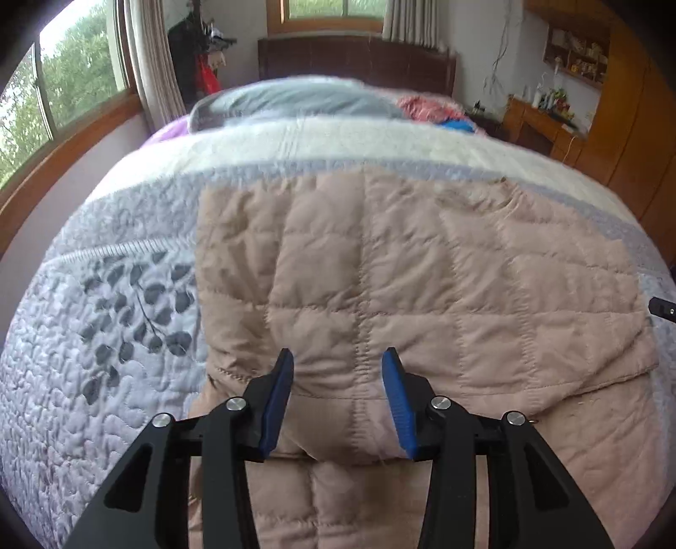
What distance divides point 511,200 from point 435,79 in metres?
2.45

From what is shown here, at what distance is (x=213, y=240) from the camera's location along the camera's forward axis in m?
0.15

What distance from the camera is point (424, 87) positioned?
1782 mm

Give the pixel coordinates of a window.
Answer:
(64, 85)

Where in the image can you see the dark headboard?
(359, 55)

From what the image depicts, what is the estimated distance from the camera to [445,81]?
1.70 metres

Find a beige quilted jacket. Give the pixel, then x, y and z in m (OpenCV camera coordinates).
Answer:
(423, 275), at (0.050, -0.007, 0.146)

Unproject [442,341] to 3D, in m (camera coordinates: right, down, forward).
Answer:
(0.056, 0.029, 0.129)

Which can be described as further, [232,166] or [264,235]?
[232,166]

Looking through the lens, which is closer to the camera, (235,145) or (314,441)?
(314,441)

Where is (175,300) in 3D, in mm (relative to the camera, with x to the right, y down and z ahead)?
(-134, 11, 187)

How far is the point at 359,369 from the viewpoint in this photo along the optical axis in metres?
0.12

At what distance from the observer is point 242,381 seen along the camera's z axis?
0.387ft

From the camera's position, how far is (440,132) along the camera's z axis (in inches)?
16.16

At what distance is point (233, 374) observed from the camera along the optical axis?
119 millimetres

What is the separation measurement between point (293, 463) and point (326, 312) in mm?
84

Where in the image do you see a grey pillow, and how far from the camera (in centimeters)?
[296,101], 61.8 centimeters

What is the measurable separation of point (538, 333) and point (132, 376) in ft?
0.94

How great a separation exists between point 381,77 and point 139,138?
2.03 m

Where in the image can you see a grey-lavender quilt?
(106, 338)

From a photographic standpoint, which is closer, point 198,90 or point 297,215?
point 297,215

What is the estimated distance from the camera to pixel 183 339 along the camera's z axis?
0.17 m

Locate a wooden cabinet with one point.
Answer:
(545, 123)
